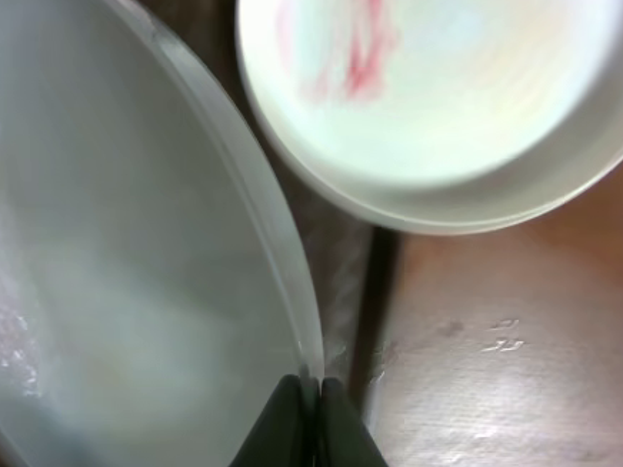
The point at column 357, row 463 sits 2.4 inches from the camera.
Along the camera's viewing axis, the point at column 225, row 4 is 8.8 inches out.
Looking through the camera, the point at column 292, row 77 is about 9.0 inches away.
Relative to the camera, the point at column 619, row 150 sits at a depth of 10.0 inches.
From the lens, the point at column 466, row 60 is about 9.4 inches away.
By my estimate, the point at column 415, row 250 is 9.7 inches from the camera.
In the real scene, the point at column 345, row 107 and the point at column 225, row 4 are separated by 3.0 inches, point to point.
The Euclidean distance from the point at column 415, row 250 to the point at column 292, row 77 measures 4.3 inches.
